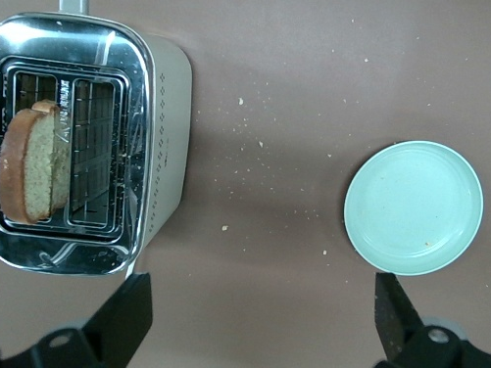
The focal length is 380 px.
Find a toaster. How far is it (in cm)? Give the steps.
Position in the image: (119, 81)
Opposite edges: (77, 274), (90, 15)
Span in pixels = √((90 − 77)² + (274 − 15)²) = 259 px
Physical span ≈ 24.4 cm
Distance from the camera = focal length × physical span / span in pixels = 380 × 24.4 / 259 = 35.8 cm
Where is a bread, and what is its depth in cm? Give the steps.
Position in the image: (33, 172)
Opposite edges: (0, 162), (68, 162)
Span in pixels = 68 − 0 = 68 px
Physical span ≈ 5.5 cm
Distance from the camera = focal length × physical span / span in pixels = 380 × 5.5 / 68 = 30.7 cm
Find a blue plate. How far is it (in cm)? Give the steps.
Position in the image: (415, 199)
Opposite edges: (345, 207), (482, 207)
Span in pixels = 482 − 345 = 137 px
Physical span ≈ 19.8 cm
Distance from the camera = focal length × physical span / span in pixels = 380 × 19.8 / 137 = 54.9 cm
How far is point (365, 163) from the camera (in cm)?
52.6
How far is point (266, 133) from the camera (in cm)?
53.4
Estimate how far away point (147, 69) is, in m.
0.339
